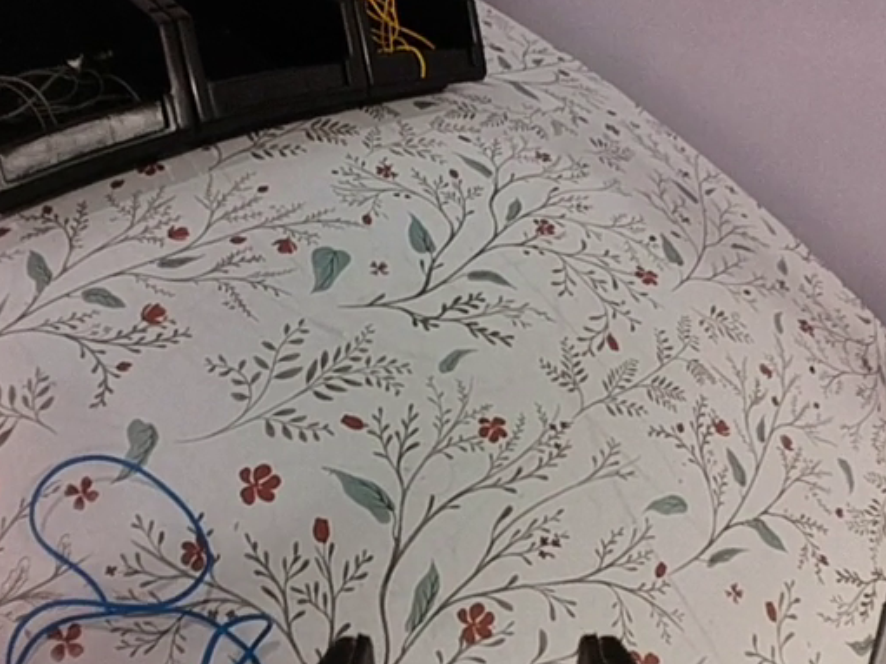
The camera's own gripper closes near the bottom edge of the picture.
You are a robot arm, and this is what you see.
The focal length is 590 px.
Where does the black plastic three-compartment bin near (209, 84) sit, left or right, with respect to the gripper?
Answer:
left
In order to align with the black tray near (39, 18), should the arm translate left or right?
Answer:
left
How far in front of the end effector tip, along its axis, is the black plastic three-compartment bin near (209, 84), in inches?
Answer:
10 in
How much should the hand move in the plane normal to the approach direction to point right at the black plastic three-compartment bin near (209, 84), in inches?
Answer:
left: 6 in / up: 4 in
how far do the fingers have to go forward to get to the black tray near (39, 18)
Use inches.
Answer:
11 in
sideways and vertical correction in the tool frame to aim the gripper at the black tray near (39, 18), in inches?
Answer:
left: 11 in / up: 7 in
